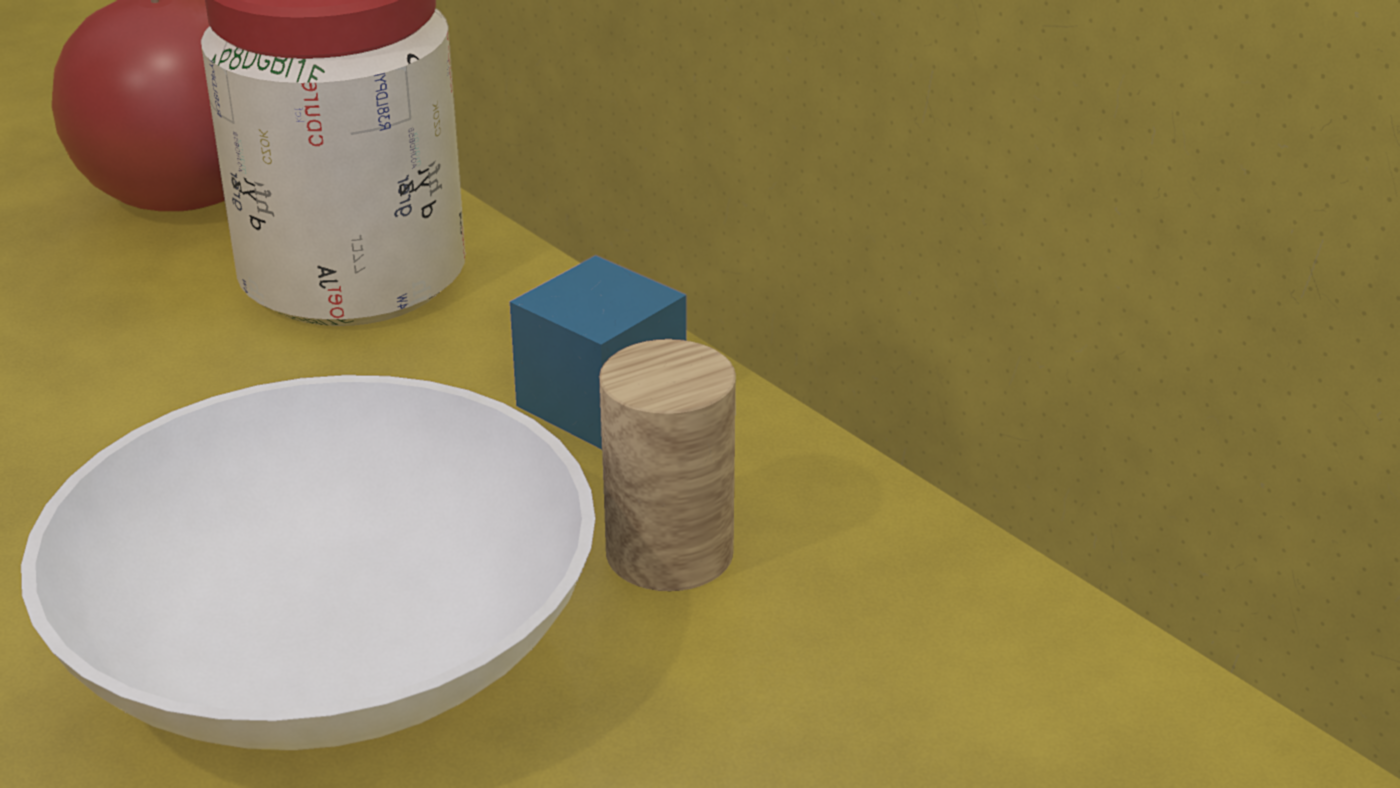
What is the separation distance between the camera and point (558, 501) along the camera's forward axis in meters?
0.46

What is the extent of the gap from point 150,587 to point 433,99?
0.17m

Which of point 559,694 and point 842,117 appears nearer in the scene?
point 559,694

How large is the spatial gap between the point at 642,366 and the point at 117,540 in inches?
5.25

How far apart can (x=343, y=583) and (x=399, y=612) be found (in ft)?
0.06

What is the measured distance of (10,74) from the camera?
0.73 meters

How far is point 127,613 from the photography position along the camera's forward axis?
0.45 meters

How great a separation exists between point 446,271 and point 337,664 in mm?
173

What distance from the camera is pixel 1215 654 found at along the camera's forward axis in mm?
846

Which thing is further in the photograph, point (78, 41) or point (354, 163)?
point (78, 41)

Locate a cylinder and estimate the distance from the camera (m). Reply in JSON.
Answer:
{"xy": [668, 463], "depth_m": 0.447}

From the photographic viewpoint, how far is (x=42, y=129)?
69.1 cm

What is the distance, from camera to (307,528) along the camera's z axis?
18.93 inches

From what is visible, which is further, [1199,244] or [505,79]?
[505,79]

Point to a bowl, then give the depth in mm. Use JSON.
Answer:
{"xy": [309, 559], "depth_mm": 472}

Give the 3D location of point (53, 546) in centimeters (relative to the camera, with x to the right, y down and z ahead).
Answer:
(-14.9, 3.5, 43.6)

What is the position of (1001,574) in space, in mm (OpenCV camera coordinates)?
(75, 45, 474)

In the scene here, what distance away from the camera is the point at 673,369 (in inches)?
17.87

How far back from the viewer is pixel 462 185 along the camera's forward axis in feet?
4.05
